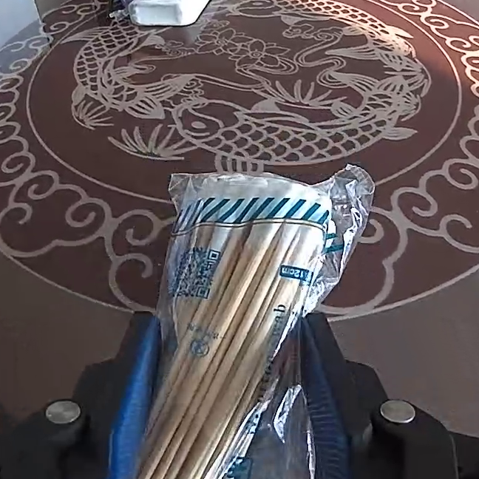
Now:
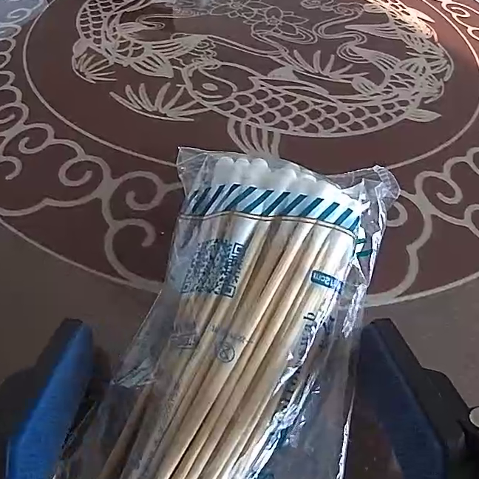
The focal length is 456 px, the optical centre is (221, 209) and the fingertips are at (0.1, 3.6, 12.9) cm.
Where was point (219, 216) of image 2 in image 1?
[197, 227]
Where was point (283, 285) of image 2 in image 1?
[255, 283]
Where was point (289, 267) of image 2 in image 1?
[259, 265]
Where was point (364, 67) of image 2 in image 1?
[342, 92]
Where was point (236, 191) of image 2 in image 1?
[211, 204]
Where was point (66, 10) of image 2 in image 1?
[63, 58]
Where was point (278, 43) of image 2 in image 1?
[261, 76]
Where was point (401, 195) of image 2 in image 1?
[378, 211]
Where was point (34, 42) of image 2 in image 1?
[36, 92]
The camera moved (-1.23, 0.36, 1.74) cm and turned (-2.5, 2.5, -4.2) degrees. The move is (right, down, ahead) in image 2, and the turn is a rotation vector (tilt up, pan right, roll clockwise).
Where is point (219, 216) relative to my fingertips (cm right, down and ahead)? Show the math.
Same point in image 1: (197, 227)
Lens distortion: small
Without the rotation = (197, 227) rotated by (2.5, -2.5, 4.2) degrees = (176, 205)
Parallax in x = 176 - 219 = -43 px
Pixels from centre = 176 - 221 = -45 px
Depth = (focal length · move right - pixels from centre · move ahead) / parallax = (456 · (-1.23) - (-45) · 1.74) / (-43) = (-560.88 - (-78.3)) / (-43) = -482.58 / (-43) = 11.2 cm
Right of the camera = (x - centre x) · depth / focal length = (219 - 221) · 11.2 / 456 = 0.0 cm
Down from the camera = (y - centre y) · depth / focal length = (216 - 209) · 11.2 / 456 = 0.2 cm
From the fingertips = (right, down, depth) - fingertips = (0.0, 0.2, 11.2) - (0.1, 3.6, 12.9) = (-0.1, -3.4, -1.7) cm
If I closed now, would that point be between the fingertips? no
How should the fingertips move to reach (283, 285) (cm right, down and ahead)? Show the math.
Same point in image 1: (255, 283)
Lens distortion: small
Without the rotation = (255, 283) rotated by (2.5, -2.5, 4.2) degrees = (230, 264)
Parallax in x = 230 - 283 = -53 px
Pixels from centre = 230 - 221 = 9 px
Depth = (focal length · move right - pixels from centre · move ahead) / parallax = (456 · (-1.23) - 9 · 1.74) / (-53) = (-560.88 - 15.66) / (-53) = -576.54 / (-53) = 10.9 cm
Right of the camera = (x - centre x) · depth / focal length = (283 - 221) · 10.9 / 456 = 1.5 cm
Down from the camera = (y - centre y) · depth / focal length = (285 - 209) · 10.9 / 456 = 1.8 cm
From the fingertips = (right, down, depth) - fingertips = (1.5, 1.8, 10.9) - (0.1, 3.6, 12.9) = (1.4, -1.8, -2.0) cm
If I closed now, would that point be between the fingertips? no
